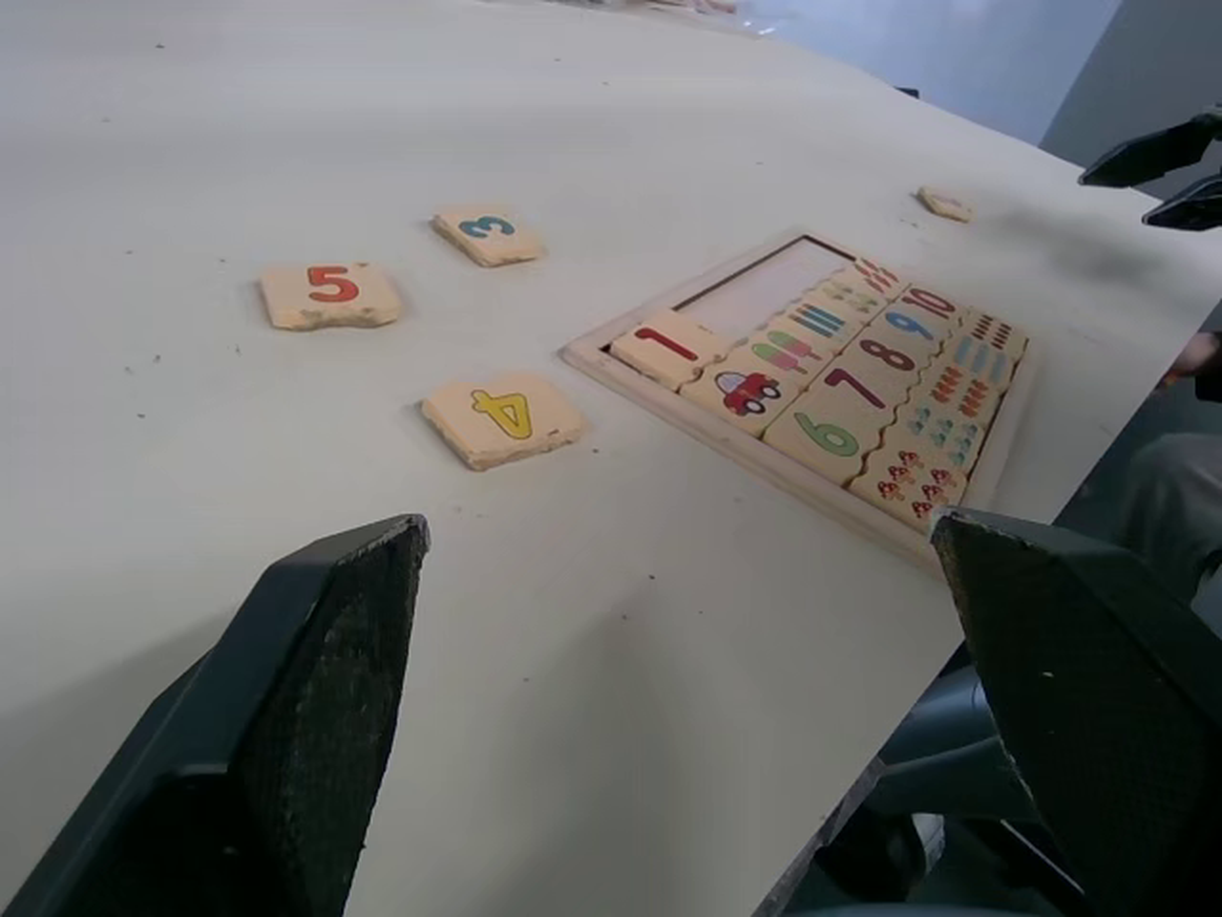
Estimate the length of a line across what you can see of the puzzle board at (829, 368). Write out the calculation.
True size: about 12.9 cm
Opposite edges: (681, 286), (1003, 465)
Apparent size = sqrt((1003 - 681)^2 + (465 - 286)^2) = 368 px
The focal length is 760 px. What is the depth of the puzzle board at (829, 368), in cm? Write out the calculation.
Distance = focal length * true size / apparent size = 760 * 12.9 / 368 = 26.6 cm
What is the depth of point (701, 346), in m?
0.249
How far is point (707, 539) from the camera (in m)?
0.184
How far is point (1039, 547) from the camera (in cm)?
8.1
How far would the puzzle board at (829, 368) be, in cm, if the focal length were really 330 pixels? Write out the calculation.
Distance = focal length * true size / apparent size = 330 * 12.9 / 368 = 11.6 cm
